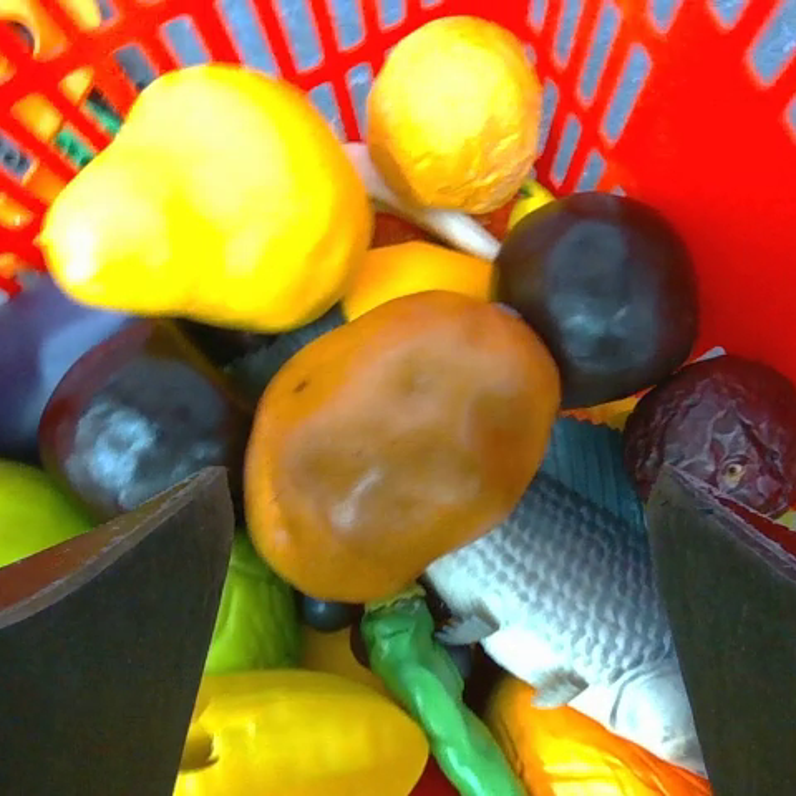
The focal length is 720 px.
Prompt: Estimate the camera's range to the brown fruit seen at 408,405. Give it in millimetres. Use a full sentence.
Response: The brown fruit seen at 408,405 lies at roughly 157 millimetres from the camera.

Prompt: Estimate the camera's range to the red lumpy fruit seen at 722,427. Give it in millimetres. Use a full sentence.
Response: The red lumpy fruit seen at 722,427 lies at roughly 185 millimetres from the camera.

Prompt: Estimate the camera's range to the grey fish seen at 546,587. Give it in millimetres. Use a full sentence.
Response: The grey fish seen at 546,587 lies at roughly 204 millimetres from the camera.

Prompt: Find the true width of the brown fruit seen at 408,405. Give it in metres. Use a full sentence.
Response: The breadth of the brown fruit seen at 408,405 is about 0.083 metres.

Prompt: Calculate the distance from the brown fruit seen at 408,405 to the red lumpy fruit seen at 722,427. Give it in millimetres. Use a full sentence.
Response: From the brown fruit seen at 408,405 to the red lumpy fruit seen at 722,427 it is 85 millimetres.

